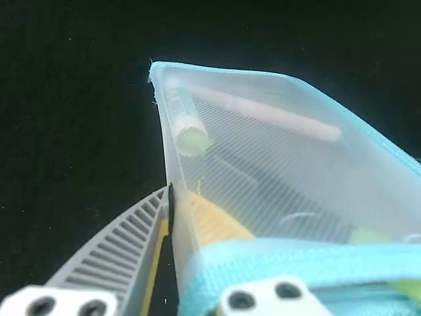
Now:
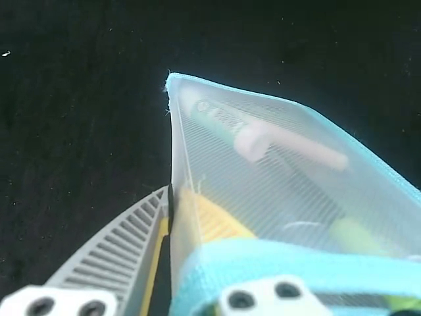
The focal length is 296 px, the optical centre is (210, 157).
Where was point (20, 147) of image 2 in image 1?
out of view
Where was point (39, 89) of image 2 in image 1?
out of view
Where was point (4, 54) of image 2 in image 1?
out of view
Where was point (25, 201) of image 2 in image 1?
out of view
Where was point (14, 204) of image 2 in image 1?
out of view
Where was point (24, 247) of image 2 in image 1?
out of view
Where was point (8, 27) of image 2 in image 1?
out of view
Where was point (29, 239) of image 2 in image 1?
out of view
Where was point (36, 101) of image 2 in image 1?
out of view
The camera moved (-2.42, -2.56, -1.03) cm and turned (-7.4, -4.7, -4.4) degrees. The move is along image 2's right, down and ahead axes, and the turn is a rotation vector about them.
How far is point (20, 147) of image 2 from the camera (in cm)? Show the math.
Same point in image 1: out of view, so can't triangulate
Estimated depth ≈ 25.5 cm
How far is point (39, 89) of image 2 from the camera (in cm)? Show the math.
Same point in image 1: out of view, so can't triangulate
Estimated depth ≈ 25.8 cm
